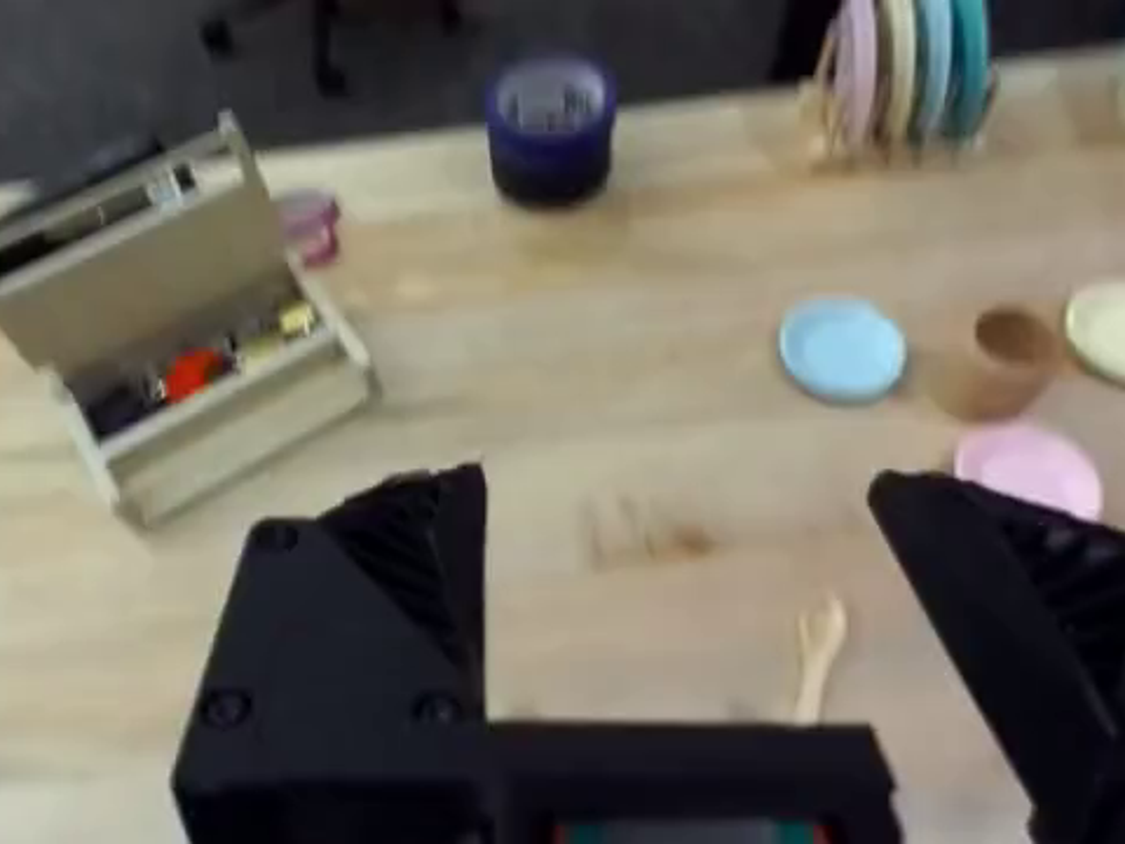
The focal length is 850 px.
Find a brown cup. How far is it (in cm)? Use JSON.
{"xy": [992, 371], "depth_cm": 49.2}
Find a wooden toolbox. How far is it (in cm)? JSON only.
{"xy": [132, 277], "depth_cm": 54.2}
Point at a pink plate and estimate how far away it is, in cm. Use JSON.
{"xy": [1018, 458], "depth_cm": 51.5}
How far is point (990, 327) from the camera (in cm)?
51.9
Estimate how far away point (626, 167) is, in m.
0.686
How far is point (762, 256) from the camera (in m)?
0.624
